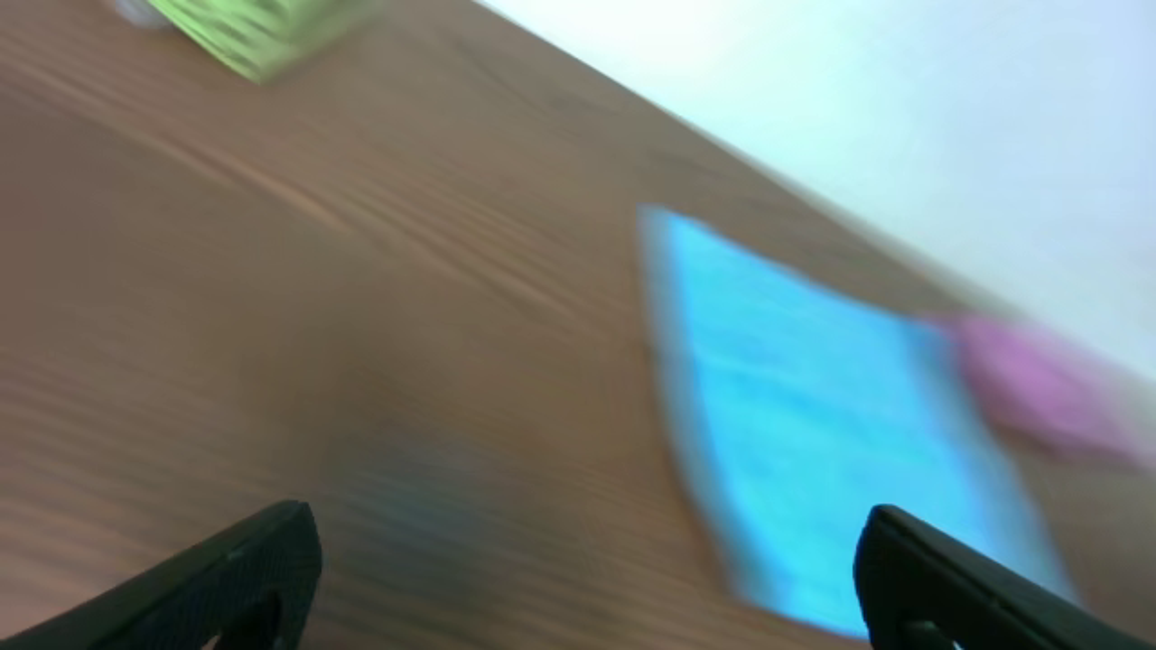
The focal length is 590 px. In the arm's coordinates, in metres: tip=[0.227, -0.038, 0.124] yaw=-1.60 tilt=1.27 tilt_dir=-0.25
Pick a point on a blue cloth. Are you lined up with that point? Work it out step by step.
Blue cloth: at (824, 423)
Spot straight below the gripper: below the image
Gap right in the image ≈ 0.302 m
Gap up in the image ≈ 0.200 m
Image right, in the arm's axes = (cos(yaw), sin(yaw)) = (cos(-1.60), sin(-1.60)) = (-0.029, -1.000)
Image up, in the arm's axes = (-sin(yaw), cos(yaw)) = (1.000, -0.029)
Move = gap right × image right + gap up × image up = 0.302 × (-0.029, -1.000) + 0.200 × (1.000, -0.029) = (0.191, -0.308) m
New position = tip + move = (0.227, -0.038) + (0.191, -0.308) = (0.418, -0.346) m
Distance to move = √(0.191² + (-0.308)²) = 0.362 m
Lined up (within 0.02 m)? 0.362 ≥ 0.02, so no
